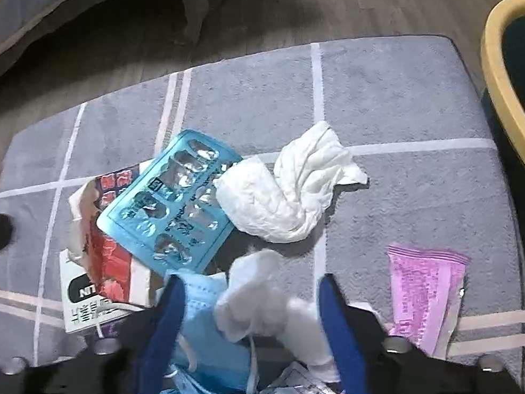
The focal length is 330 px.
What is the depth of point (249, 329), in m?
0.15
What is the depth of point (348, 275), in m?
0.19
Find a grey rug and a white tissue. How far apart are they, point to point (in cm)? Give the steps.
Grey rug: at (399, 99), depth ≈ 21.4 cm
White tissue: at (278, 208), depth ≈ 19.5 cm
Offset across the image ≈ 12.1 cm
Depth offset = 21.4 - 19.5 = 1.9 cm
Distance = sqrt(offset across the image^2 + depth offset^2) = sqrt(12.1^2 + 1.9^2) = 12.2 cm
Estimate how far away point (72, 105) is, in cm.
69.7
